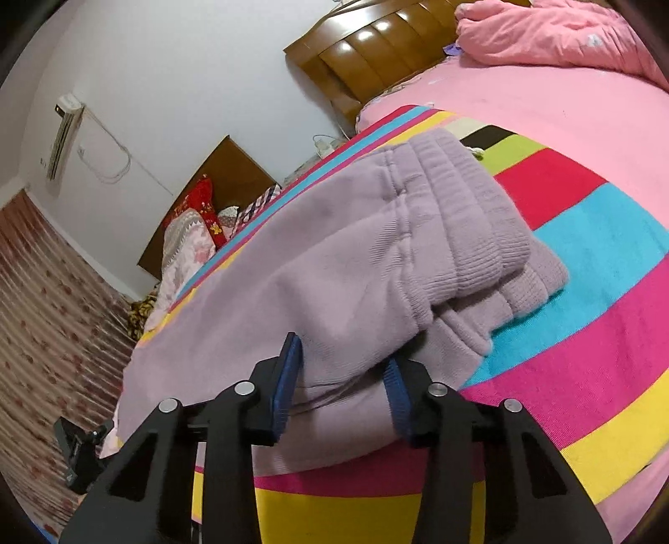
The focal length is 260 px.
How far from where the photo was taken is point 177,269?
1390 millimetres

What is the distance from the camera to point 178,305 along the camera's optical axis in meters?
0.59

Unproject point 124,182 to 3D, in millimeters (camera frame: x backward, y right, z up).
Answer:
(-1427, -1664, 738)

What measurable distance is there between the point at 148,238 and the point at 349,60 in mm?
2020

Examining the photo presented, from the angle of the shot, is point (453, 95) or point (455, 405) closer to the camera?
point (455, 405)

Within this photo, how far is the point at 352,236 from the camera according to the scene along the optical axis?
0.15 meters

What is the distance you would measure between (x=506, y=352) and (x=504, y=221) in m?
0.06

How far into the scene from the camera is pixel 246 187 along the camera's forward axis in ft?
5.21

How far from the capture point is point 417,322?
0.318ft

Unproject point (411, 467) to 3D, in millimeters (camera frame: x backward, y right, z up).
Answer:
(-87, 32, -83)

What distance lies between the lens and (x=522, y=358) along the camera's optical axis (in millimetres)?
85

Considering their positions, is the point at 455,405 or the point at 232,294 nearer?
the point at 455,405

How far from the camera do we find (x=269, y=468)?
0.380 ft

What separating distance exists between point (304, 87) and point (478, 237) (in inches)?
62.12

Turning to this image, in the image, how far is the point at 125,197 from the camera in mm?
1508

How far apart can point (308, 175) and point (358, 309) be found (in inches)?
17.55

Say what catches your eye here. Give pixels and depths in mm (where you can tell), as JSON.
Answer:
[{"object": "purple pants", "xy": [368, 260], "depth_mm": 136}, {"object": "striped blanket", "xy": [586, 293]}]

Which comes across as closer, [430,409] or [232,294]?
[430,409]
